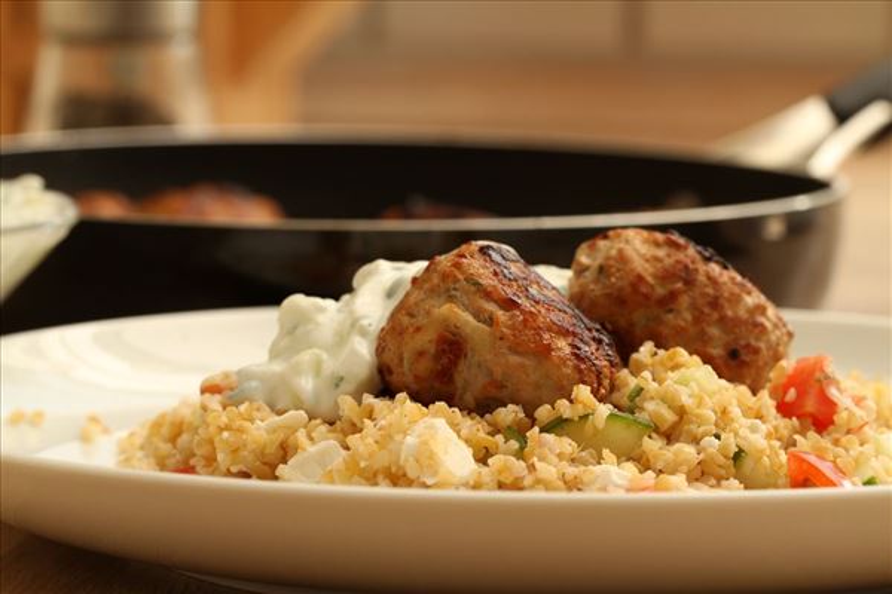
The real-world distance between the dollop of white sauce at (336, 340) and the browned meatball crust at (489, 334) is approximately 49 mm.
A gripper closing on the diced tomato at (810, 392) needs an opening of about 16 mm.
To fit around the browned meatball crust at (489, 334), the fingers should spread 49 mm.
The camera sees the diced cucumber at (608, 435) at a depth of 596 mm.
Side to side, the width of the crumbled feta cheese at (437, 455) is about 16 mm.
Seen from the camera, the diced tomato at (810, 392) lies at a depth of 647 mm.
